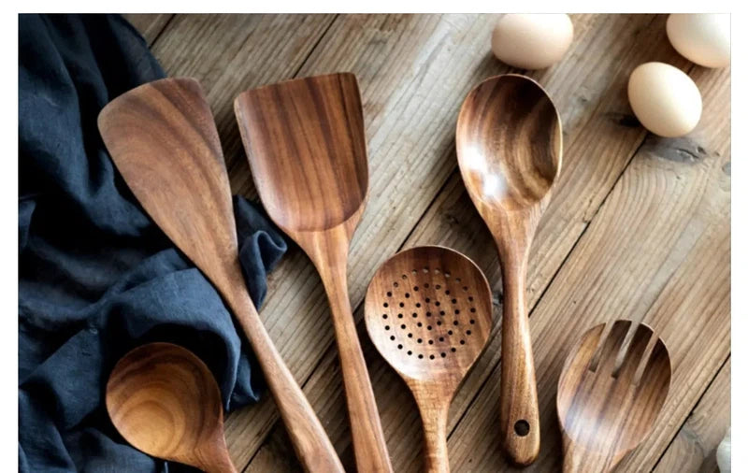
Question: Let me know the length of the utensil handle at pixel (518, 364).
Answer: 13.3 centimeters.

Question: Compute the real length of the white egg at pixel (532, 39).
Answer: 5.3 centimeters.

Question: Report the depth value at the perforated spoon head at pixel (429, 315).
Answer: 91.1 centimeters.

